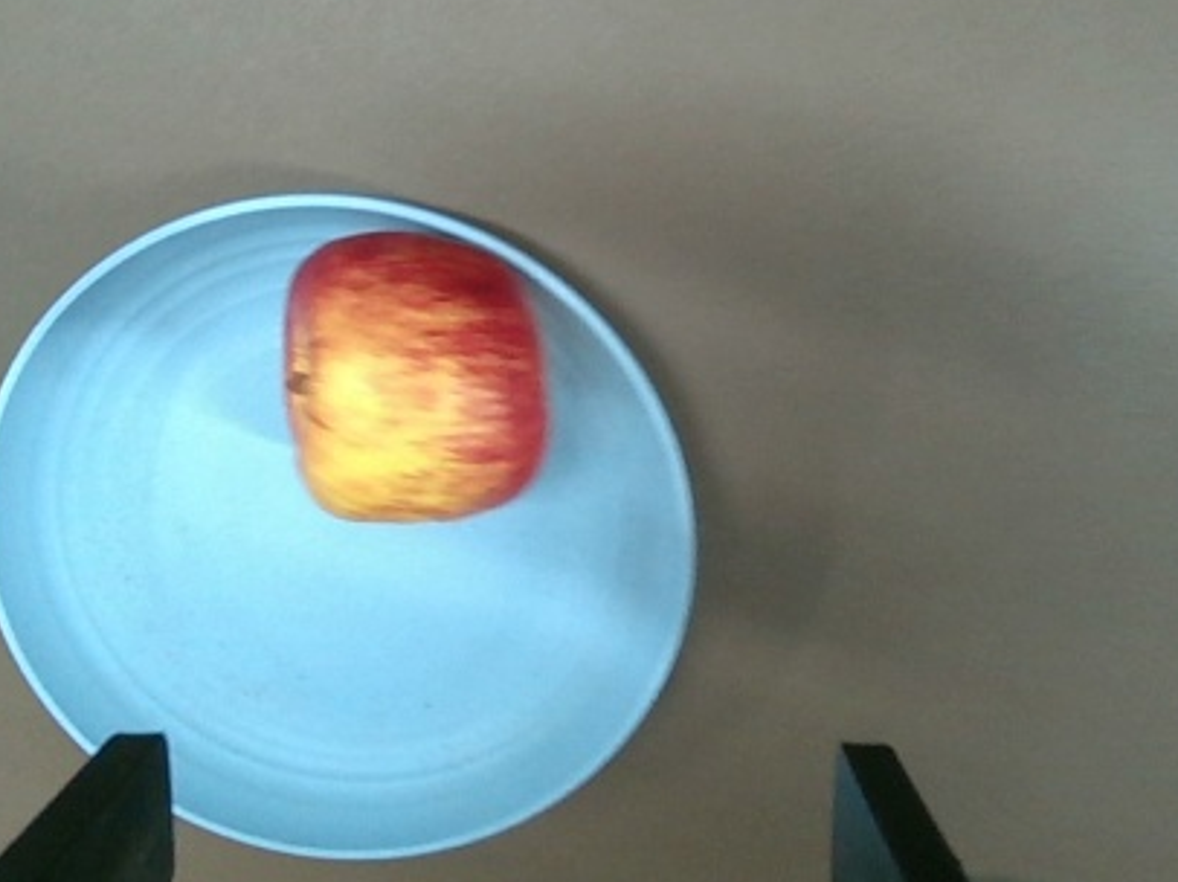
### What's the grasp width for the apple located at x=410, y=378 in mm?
61 millimetres

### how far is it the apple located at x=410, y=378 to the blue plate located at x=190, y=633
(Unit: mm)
140 millimetres

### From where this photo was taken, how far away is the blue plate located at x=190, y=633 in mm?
342 millimetres

